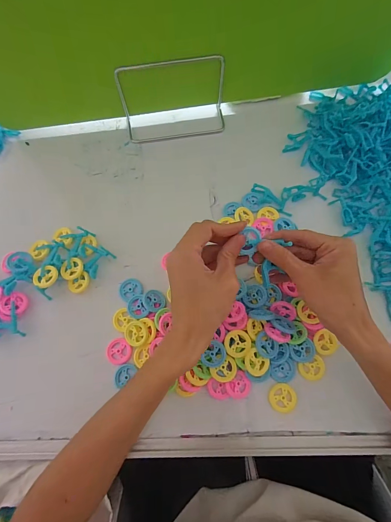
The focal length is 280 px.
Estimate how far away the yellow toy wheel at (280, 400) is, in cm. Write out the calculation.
Opposite edges: (282, 383), (282, 413)
Real size ≈ 3.4 cm
Apparent size = 413 − 383 = 30 px
Distance from the camera = focal length × real size / apparent size = 280 × 3.4 / 30 = 31.7 cm
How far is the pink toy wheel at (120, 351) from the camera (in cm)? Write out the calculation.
Opposite edges: (119, 338), (119, 365)
Real size ≈ 3.3 cm
Apparent size = 365 − 338 = 27 px
Distance from the camera = focal length × real size / apparent size = 280 × 3.3 / 27 = 34.2 cm
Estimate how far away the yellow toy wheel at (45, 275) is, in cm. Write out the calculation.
Opposite edges: (32, 277), (58, 277)
Real size ≈ 3.1 cm
Apparent size = 58 − 32 = 26 px
Distance from the camera = focal length × real size / apparent size = 280 × 3.1 / 26 = 33.4 cm
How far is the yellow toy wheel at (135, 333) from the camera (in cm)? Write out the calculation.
Opposite edges: (136, 320), (136, 347)
Real size ≈ 3.3 cm
Apparent size = 347 − 320 = 27 px
Distance from the camera = focal length × real size / apparent size = 280 × 3.3 / 27 = 34.2 cm
